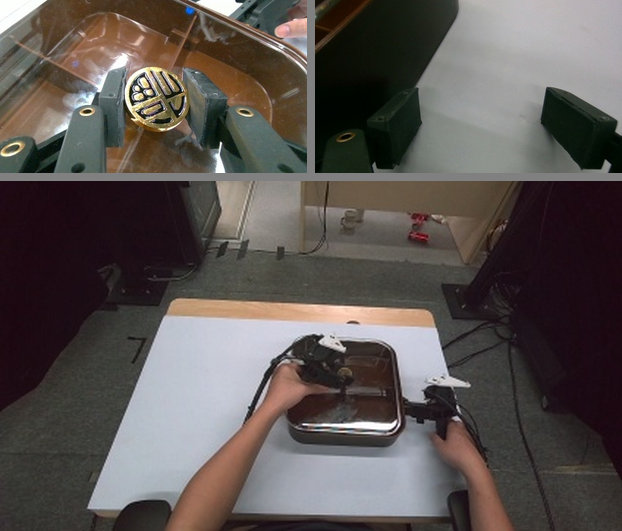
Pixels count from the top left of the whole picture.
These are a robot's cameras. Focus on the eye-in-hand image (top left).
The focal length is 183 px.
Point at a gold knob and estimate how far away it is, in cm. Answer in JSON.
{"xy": [157, 104], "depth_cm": 9.1}
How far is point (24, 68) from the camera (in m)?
0.171
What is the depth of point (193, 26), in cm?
20.3
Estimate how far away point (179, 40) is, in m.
0.223
